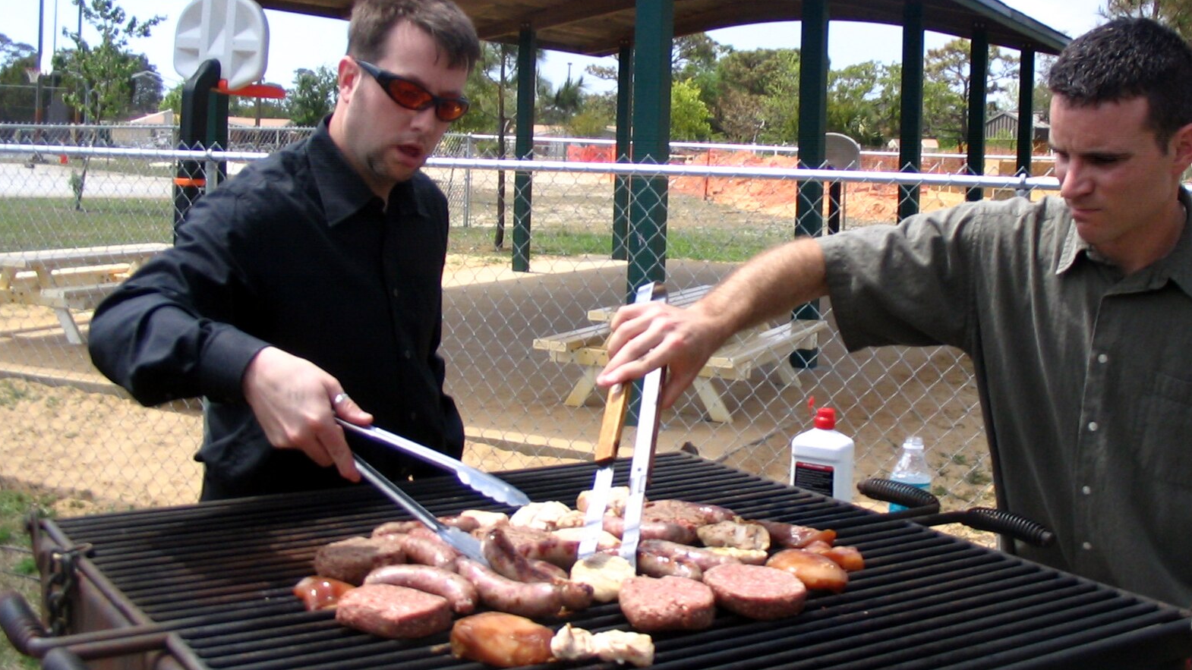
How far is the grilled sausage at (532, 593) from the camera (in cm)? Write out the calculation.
Edge pixels: (457, 571), (591, 601)
True span ≈ 22.6 cm
Span in the image = √((591 - 457)² + (601 - 571)²) = 137 px
Focal length ≈ 1120 px
Depth = focal length × true span / span in the image = 1120 × 22.6 / 137 = 184.8 cm
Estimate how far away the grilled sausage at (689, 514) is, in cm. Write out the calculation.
Edge pixels: (644, 506), (735, 519)
True span ≈ 18.9 cm
Span in the image = √((735 - 644)² + (519 - 506)²) = 92 px
Depth = focal length × true span / span in the image = 1120 × 18.9 / 92 = 230.1 cm
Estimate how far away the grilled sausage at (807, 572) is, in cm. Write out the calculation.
Edge pixels: (773, 554), (844, 588)
True span ≈ 14.0 cm
Span in the image = √((844 - 773)² + (588 - 554)²) = 79 px
Depth = focal length × true span / span in the image = 1120 × 14.0 / 79 = 198.5 cm
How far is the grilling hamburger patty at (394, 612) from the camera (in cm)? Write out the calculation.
Edge pixels: (336, 604), (452, 621)
True span ≈ 18.4 cm
Span in the image = √((452 - 336)² + (621 - 604)²) = 117 px
Depth = focal length × true span / span in the image = 1120 × 18.4 / 117 = 176.1 cm
